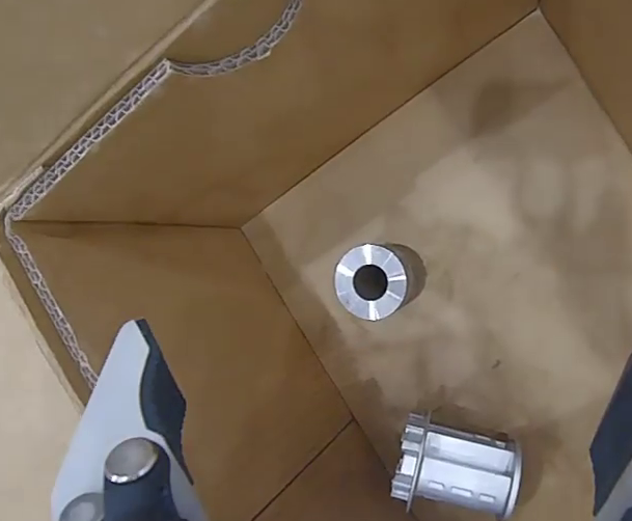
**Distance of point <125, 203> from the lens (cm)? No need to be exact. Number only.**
23

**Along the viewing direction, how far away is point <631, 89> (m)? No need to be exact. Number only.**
0.19

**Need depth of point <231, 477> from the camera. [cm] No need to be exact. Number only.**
21

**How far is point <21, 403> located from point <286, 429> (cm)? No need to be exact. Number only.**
11

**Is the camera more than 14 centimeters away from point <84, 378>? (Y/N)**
Y

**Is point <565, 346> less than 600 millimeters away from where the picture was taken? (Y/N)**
Y

